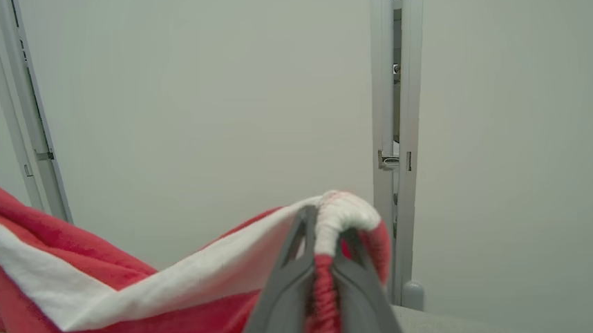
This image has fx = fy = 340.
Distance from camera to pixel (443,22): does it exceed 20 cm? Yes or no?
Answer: yes
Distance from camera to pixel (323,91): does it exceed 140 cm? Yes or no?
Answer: no
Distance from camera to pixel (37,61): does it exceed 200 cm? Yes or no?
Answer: no
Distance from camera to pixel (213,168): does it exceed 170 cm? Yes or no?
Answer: no
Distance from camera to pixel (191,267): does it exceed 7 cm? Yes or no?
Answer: yes
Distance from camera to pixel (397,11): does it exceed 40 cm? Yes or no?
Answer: yes
